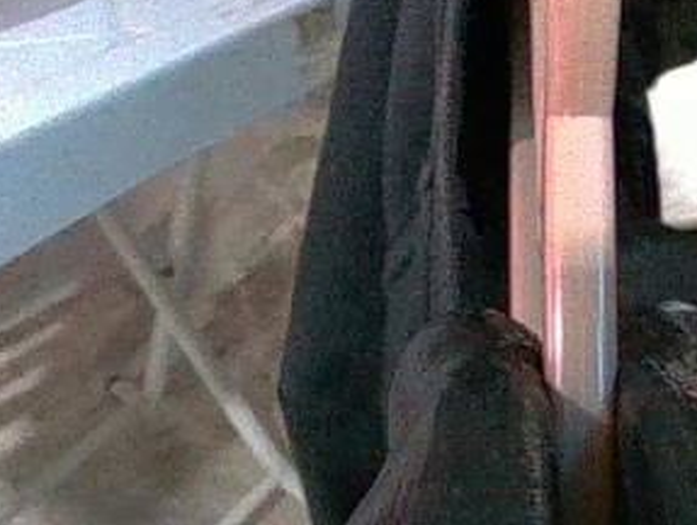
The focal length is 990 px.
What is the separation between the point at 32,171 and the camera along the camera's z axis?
1.122 ft

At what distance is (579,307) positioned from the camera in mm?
77

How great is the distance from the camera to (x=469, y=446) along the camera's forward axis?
6.9cm

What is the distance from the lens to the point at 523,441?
7.0 centimetres

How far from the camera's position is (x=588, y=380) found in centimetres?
7.6

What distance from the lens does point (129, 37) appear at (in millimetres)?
393

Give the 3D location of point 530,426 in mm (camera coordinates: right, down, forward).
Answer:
(14, 12, 72)

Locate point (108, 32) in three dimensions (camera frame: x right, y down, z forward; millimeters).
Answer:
(-91, -88, 401)

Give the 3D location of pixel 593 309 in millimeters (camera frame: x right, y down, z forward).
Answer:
(20, 4, 77)

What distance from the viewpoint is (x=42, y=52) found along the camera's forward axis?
0.387 metres

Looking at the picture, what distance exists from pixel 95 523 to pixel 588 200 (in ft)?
3.888

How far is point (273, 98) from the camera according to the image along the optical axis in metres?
0.433

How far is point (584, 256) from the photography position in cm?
7.8

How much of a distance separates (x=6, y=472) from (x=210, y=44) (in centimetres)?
101.1
